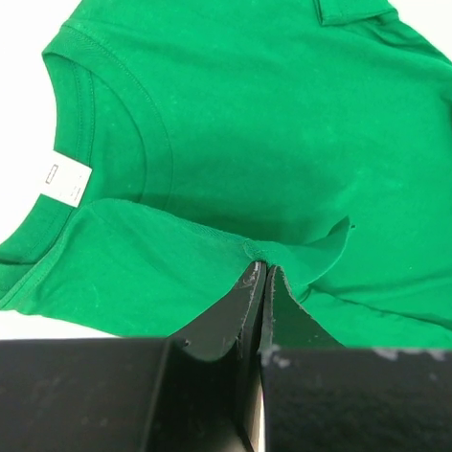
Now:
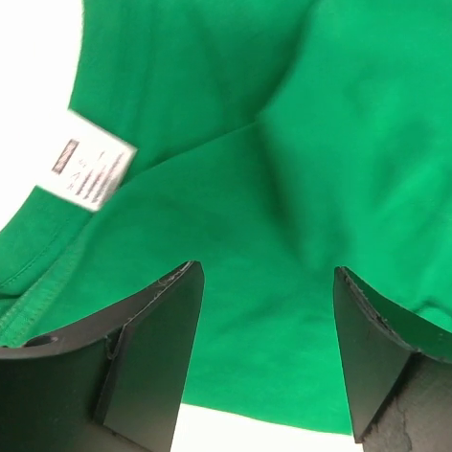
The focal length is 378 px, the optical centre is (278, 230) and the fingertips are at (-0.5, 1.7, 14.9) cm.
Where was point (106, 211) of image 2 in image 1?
[77, 219]
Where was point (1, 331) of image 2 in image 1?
[21, 285]
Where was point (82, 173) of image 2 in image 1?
[62, 183]
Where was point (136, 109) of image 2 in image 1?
[89, 146]
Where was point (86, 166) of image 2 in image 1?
[64, 179]
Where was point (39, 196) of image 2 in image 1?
[40, 199]
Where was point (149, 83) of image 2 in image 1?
[94, 132]
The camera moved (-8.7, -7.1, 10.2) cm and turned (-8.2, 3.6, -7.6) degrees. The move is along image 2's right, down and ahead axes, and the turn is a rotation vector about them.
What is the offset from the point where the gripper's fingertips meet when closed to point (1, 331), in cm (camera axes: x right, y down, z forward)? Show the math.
In image 1: (21, 285)
Lens distortion: small
Without the rotation = (21, 285) rotated by (8.2, -3.6, 7.6) degrees = (-16, 195)
Shift in y = 195 − 331 = -136 px
Pixels from centre = 195 − 230 = -35 px
Depth = (focal length × move down − pixels from centre × move ahead) / shift = (378 × (-7.1) − (-35) × 10.2) / (-136) = (-2683.8 − (-357)) / (-136) = -2326.8 / (-136) = 17.1 cm
Right of the camera ≈ -12.7 cm
Down from the camera ≈ 4.7 cm
Offset = (right, down, depth) − fingertips = (-12.7, 4.7, 17.1) − (-0.5, 1.7, 14.9) = (-12.2, 3.0, 2.2) cm
If I closed now, would that point be between the fingertips? no
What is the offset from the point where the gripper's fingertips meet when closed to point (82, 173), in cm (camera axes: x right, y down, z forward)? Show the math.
In image 1: (62, 183)
Lens distortion: small
Without the rotation = (62, 183) rotated by (8.2, -3.6, 7.6) degrees = (34, 91)
Shift in y = 91 − 173 = -82 px
Pixels from centre = 91 − 230 = -139 px
Depth = (focal length × move down − pixels from centre × move ahead) / shift = (378 × (-7.1) − (-139) × 10.2) / (-82) = (-2683.8 − (-1417.8)) / (-82) = -1266 / (-82) = 15.4 cm
Right of the camera = (x − centre x) × depth / focal length = (82 − 278) × 15.4 / 378 = -8.0 cm
Down from the camera = (y − centre y) × depth / focal length = (173 − 230) × 15.4 / 378 = -2.3 cm
Offset = (right, down, depth) − fingertips = (-8.0, -2.3, 15.4) − (-0.5, 1.7, 14.9) = (-7.5, -4.0, 0.5) cm
If I closed now, would that point be between the fingertips? no
